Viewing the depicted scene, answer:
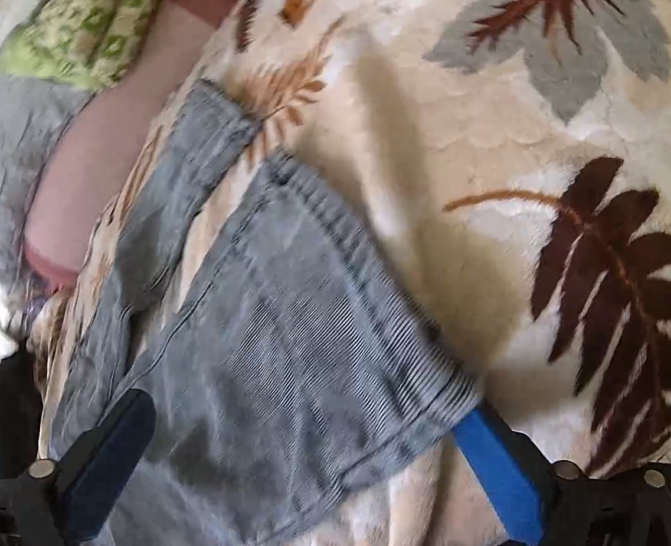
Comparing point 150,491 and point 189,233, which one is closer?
point 150,491

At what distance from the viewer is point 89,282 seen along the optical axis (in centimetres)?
52.3

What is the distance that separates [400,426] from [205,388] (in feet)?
0.416

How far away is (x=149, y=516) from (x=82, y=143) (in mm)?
671

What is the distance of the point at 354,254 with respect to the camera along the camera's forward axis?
13.8cm

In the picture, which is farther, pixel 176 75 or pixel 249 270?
pixel 176 75

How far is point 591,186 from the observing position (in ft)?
0.312

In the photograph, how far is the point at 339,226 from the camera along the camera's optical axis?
0.147 meters

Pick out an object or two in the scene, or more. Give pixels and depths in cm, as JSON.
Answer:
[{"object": "pants", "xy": [248, 342], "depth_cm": 17.6}]

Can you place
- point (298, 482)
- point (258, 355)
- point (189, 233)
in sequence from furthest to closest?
point (189, 233) → point (258, 355) → point (298, 482)

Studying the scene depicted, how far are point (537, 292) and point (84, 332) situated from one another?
1.909ft

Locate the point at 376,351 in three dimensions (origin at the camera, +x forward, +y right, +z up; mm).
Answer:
(121, 14, -26)

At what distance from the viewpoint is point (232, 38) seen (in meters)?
0.391

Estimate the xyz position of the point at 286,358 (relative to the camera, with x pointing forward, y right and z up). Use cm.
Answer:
(15.5, -2.1, -3.8)

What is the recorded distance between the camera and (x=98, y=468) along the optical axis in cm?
6.3

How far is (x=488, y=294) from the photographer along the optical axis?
0.113 meters

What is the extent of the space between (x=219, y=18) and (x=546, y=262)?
672mm

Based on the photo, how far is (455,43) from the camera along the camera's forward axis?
14.6cm
